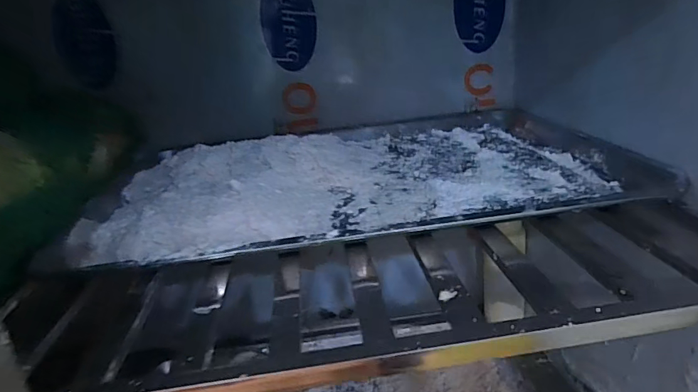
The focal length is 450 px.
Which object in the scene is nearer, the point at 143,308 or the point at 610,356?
the point at 143,308

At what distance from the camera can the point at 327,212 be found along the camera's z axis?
455mm

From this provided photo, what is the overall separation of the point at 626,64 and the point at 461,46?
10.95 inches

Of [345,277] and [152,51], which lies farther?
[152,51]

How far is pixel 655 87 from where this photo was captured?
0.439m

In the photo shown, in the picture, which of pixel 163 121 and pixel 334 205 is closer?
pixel 334 205

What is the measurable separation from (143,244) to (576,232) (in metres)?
0.369

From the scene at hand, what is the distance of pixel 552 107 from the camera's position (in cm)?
63.4

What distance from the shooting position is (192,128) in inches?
29.66

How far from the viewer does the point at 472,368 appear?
720 millimetres

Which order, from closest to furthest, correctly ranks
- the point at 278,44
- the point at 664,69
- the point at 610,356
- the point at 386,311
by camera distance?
1. the point at 386,311
2. the point at 664,69
3. the point at 610,356
4. the point at 278,44

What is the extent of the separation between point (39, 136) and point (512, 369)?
687 mm

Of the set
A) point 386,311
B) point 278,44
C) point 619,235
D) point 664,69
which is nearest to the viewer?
point 386,311

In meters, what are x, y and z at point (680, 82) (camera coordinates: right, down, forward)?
(0.306, -0.105, 0.407)

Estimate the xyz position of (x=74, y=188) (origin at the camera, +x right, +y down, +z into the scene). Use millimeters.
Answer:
(-285, -8, 468)

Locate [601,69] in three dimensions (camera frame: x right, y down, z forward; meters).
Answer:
(0.293, -0.147, 0.514)

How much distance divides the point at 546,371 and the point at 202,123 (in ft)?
2.257

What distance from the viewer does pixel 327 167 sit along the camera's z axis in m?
0.546

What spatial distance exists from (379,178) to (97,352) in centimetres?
33.8

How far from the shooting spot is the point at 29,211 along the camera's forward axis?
373 millimetres

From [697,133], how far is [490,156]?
22.4cm

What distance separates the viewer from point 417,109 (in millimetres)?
737

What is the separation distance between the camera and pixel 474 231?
15.52 inches
